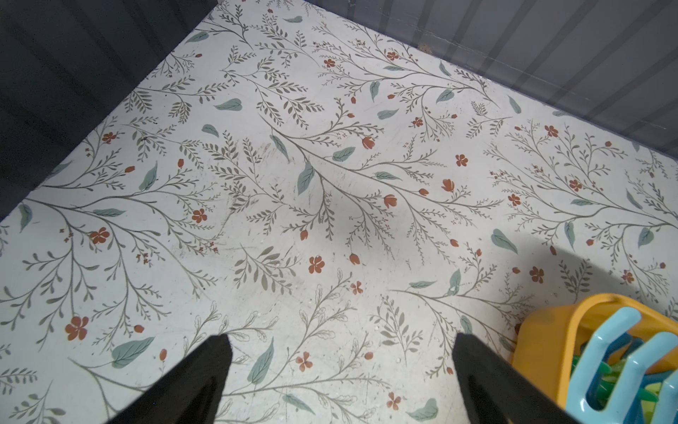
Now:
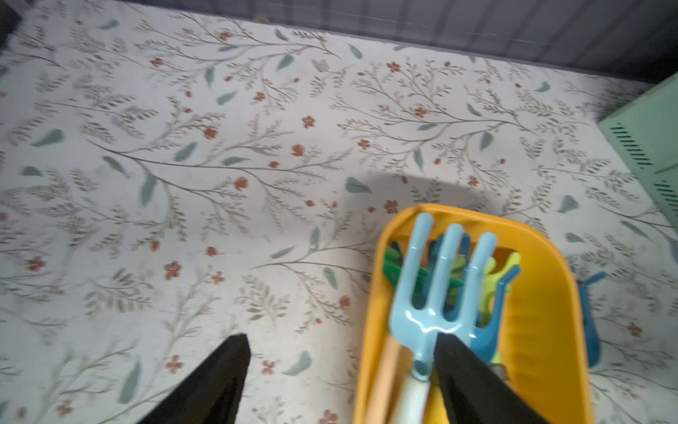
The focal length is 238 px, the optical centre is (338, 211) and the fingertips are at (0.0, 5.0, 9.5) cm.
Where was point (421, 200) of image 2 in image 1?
[571, 279]
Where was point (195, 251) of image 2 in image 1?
[339, 253]
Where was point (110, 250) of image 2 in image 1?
[264, 225]
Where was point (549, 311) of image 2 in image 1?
out of view
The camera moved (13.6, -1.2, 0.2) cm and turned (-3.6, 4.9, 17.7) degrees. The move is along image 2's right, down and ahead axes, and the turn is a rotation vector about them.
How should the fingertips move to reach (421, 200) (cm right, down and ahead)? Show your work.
In image 1: (571, 279)
Lens distortion: small
Corrected for the turn = (571, 279) rotated by (3.6, -4.9, -17.7) degrees = (539, 194)
Parallax in x = 539 − 421 = 118 px
Pixels from centre = 539 − 338 = 201 px
Depth = (focal length × move right − pixels from centre × move ahead) ÷ parallax = (238 × 13.6 − 201 × 0.2) ÷ 118 = (3236.8 − 40.2) ÷ 118 = 3196.6 ÷ 118 = 27.1 cm
Right of the camera = (x − centre x) × depth ÷ focal length = (421 − 338) × 27.1 ÷ 238 = 9.5 cm
Down from the camera = (y − centre y) × depth ÷ focal length = (200 − 211) × 27.1 ÷ 238 = -1.3 cm
Offset = (right, down, depth) − fingertips = (9.5, -1.3, 27.1) − (0.0, 5.0, 9.5) = (9.5, -6.3, 17.6) cm
Is that point where the fingertips would close? no
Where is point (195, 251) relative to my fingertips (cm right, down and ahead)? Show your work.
In image 1: (339, 253)
Lens distortion: small
Corrected for the turn = (339, 253) rotated by (3.6, -4.9, -17.7) degrees = (329, 239)
Parallax in x = 329 − 195 = 134 px
Pixels from centre = 329 − 338 = -9 px
Depth = (focal length × move right − pixels from centre × move ahead) ÷ parallax = (238 × 13.6 − (-9) × 0.2) ÷ 134 = (3236.8 − (-1.8)) ÷ 134 = 3238.6 ÷ 134 = 24.2 cm
Right of the camera ≈ -14.6 cm
Down from the camera ≈ 3.8 cm
Offset = (right, down, depth) − fingertips = (-14.6, 3.8, 24.2) − (0.0, 5.0, 9.5) = (-14.6, -1.2, 14.7) cm
Is that point where the fingertips would close? no
